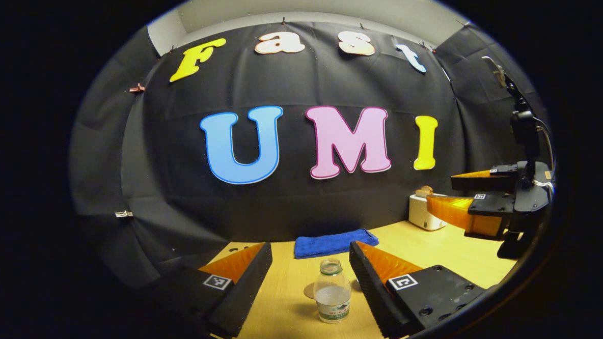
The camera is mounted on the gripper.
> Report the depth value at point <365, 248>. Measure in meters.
0.123 m
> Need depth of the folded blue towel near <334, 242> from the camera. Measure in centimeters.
60.7 cm
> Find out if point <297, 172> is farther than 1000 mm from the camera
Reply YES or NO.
NO
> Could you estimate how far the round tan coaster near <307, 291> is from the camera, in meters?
0.343 m
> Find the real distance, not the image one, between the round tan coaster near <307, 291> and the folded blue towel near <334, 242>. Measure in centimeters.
29.7 cm
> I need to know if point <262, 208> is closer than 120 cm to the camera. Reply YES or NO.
YES
